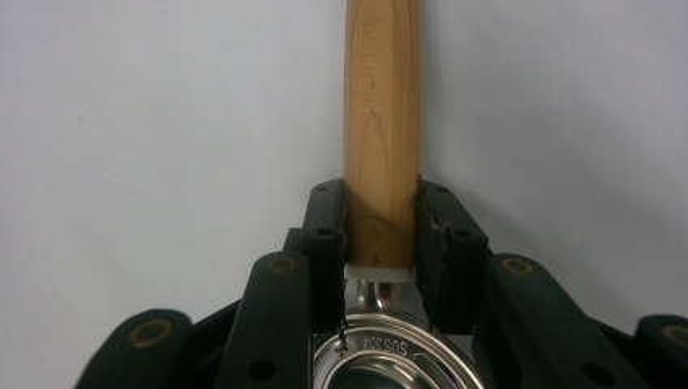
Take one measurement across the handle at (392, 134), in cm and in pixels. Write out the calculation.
Physical size: about 1.9 cm
Opposite edges: (344, 134), (419, 134)
Apparent size = 419 - 344 = 75 px
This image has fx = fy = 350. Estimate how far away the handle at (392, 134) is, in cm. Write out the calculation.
Depth = focal length * physical size / apparent size = 350 * 1.9 / 75 = 8.9 cm
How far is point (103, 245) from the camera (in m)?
0.133
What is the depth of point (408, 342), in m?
0.085
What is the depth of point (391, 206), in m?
0.089
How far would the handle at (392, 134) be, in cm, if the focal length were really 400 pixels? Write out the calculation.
Depth = focal length * physical size / apparent size = 400 * 1.9 / 75 = 10.1 cm
